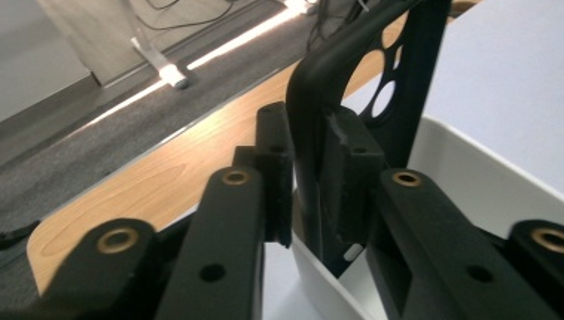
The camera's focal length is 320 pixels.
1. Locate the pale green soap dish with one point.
The camera can't see the pale green soap dish from here.
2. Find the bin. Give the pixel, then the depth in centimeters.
x=478, y=182, 16 cm
